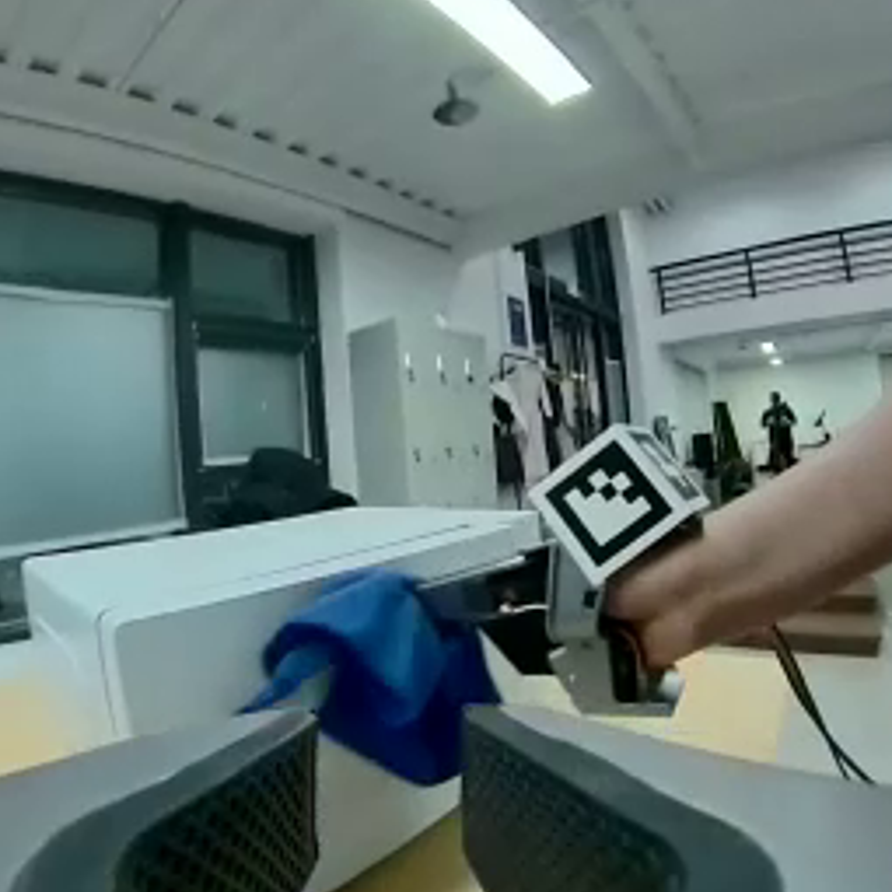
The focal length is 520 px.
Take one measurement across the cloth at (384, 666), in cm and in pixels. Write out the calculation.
Actual size: about 11.1 cm
Endpoints: (348, 749), (419, 588)
Size in pixels = sqrt((419 - 348)^2 + (749 - 588)^2) = 176 px
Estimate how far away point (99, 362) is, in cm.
252.7
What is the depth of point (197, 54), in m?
1.991
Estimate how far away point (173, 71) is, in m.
2.076
